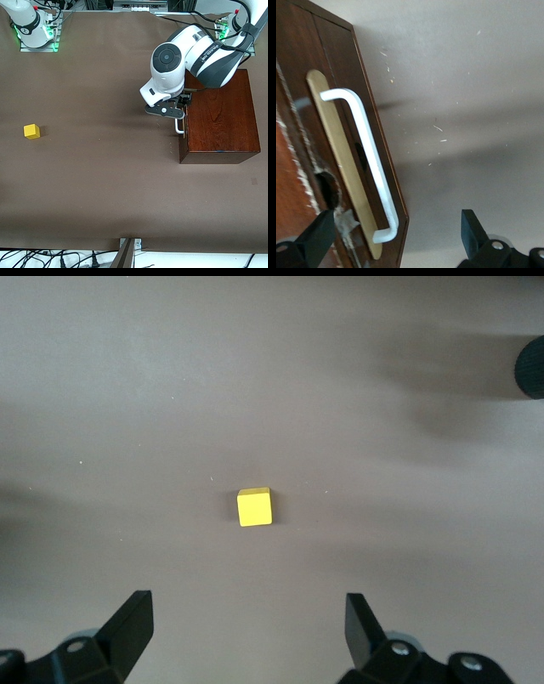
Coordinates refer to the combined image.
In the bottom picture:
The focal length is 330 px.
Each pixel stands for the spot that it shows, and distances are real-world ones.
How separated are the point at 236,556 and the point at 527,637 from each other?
1.800ft

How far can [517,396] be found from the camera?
1.679ft

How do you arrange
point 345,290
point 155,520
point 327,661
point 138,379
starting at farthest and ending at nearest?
1. point 327,661
2. point 155,520
3. point 138,379
4. point 345,290

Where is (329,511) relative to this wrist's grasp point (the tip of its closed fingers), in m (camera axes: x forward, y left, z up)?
(0.393, -0.106, 0.010)

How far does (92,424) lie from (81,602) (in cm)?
32.8

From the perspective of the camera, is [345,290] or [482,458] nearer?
[345,290]

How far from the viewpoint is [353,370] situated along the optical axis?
0.51m

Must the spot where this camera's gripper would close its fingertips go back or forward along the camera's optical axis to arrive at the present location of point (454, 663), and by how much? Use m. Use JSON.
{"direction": "back", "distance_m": 0.067}

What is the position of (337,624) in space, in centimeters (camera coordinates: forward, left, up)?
(59.8, -11.7, -26.2)

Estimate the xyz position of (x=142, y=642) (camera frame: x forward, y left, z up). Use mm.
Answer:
(138, 56, -68)

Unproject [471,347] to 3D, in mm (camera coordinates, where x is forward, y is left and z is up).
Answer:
(500, -303, 205)

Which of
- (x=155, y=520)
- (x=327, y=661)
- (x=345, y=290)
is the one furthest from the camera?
(x=327, y=661)

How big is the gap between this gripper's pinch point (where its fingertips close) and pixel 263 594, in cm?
44.9

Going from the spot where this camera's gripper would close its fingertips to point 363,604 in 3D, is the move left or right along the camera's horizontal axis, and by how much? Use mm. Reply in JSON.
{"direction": "right", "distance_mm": 47}

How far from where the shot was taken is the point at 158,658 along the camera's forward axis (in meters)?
0.62

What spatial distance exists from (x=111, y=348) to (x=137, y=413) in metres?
0.11

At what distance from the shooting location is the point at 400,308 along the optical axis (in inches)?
19.33

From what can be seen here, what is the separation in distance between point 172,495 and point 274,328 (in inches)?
12.46

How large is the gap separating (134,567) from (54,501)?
0.18m

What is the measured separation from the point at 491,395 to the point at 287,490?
0.35 metres

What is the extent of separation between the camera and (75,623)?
61.0cm

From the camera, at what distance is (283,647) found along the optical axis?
61.0cm

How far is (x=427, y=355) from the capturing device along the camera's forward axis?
0.50m

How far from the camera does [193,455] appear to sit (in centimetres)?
54.2

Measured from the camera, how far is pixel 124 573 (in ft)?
1.93

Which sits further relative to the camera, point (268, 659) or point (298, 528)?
point (268, 659)

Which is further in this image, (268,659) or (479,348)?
(268,659)
